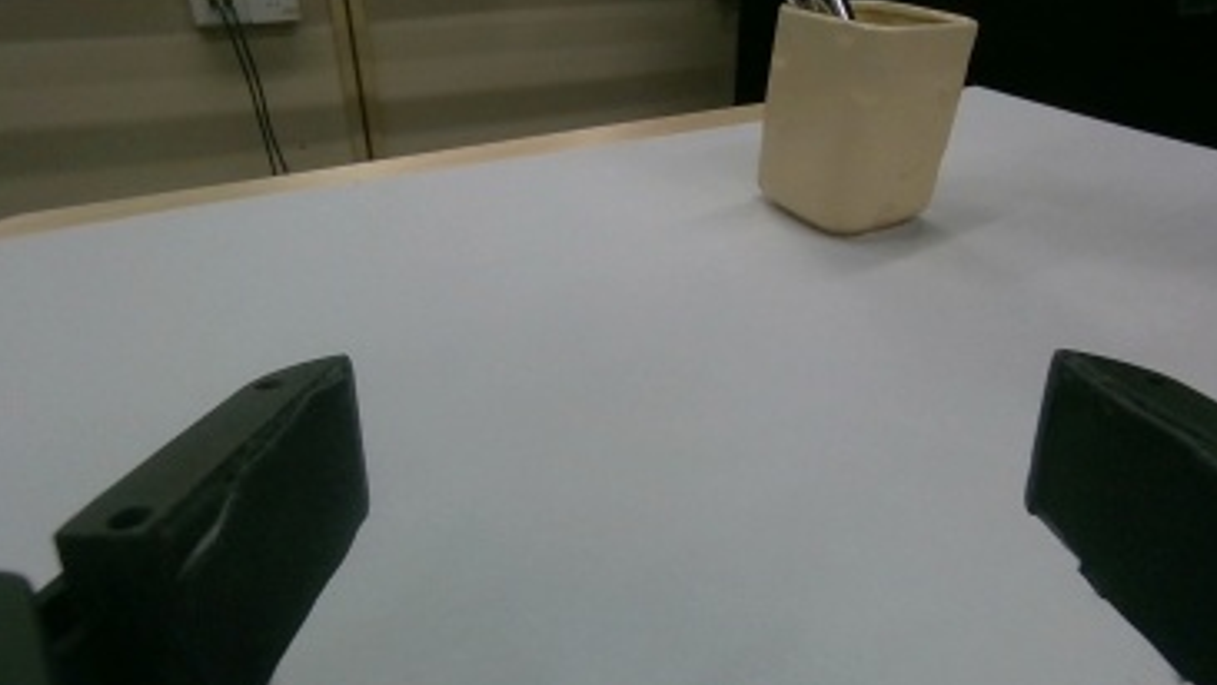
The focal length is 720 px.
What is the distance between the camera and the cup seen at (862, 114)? About 353 mm
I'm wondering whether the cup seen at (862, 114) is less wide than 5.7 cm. Nope
